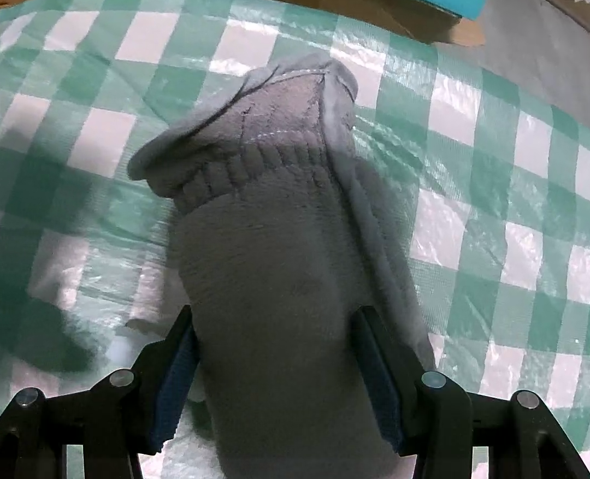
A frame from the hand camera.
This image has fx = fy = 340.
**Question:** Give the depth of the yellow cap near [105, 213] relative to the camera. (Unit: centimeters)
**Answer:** This image doesn't seem to have a yellow cap in it.

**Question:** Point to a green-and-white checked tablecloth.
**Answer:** [512, 183]

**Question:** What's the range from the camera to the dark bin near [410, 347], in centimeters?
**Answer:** This image doesn't seem to have a dark bin in it.

